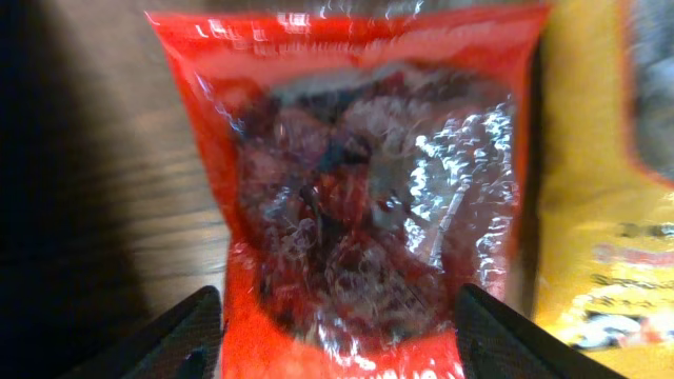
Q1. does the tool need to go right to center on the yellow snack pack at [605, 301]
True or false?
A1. true

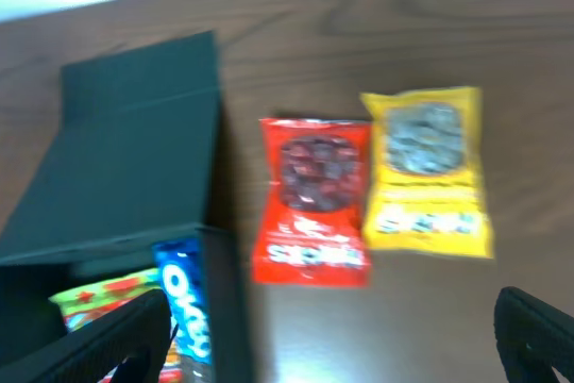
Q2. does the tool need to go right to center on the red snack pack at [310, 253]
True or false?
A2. false

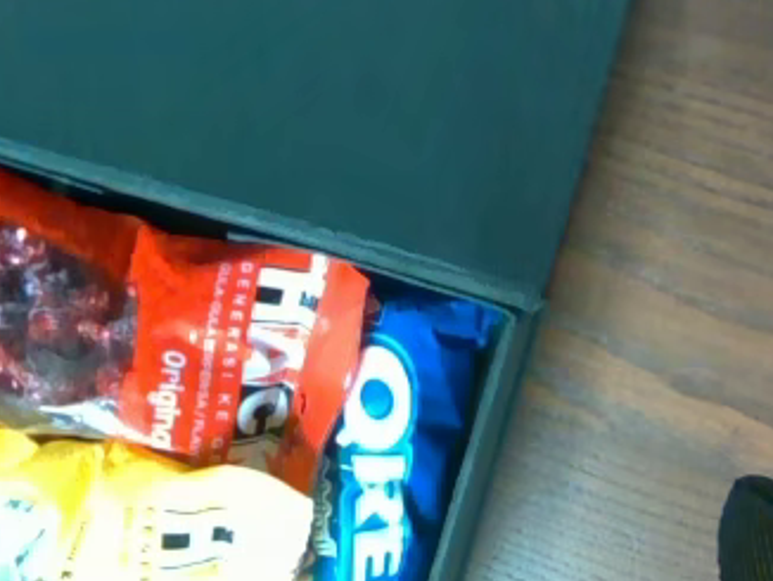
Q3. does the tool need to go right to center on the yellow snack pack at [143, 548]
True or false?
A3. false

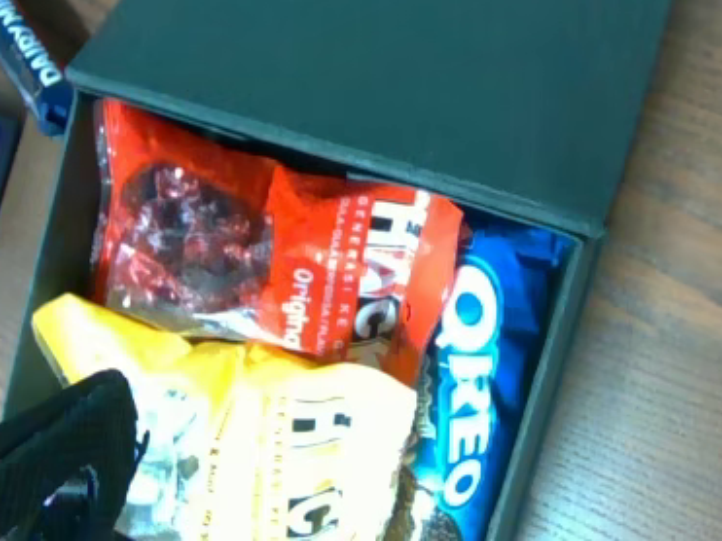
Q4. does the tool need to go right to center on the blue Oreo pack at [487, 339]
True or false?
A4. true

